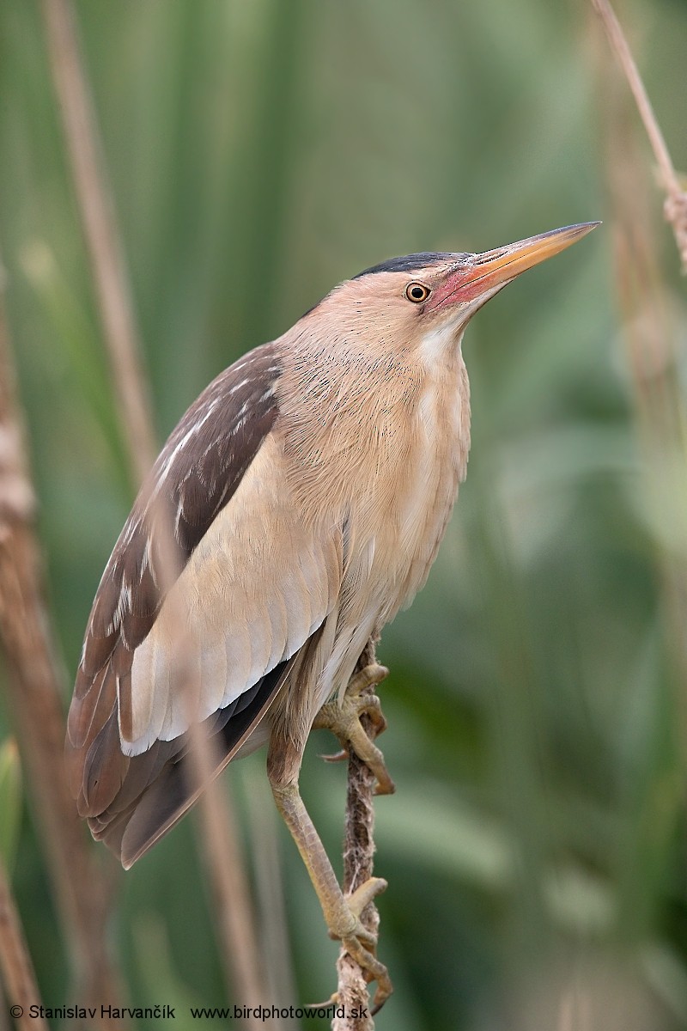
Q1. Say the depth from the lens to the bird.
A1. about 19.3 inches

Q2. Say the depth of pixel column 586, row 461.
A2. about 24.1 inches

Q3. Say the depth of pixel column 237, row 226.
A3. about 25.2 inches

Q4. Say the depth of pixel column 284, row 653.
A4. about 19.3 inches

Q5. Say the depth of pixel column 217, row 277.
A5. about 25.0 inches

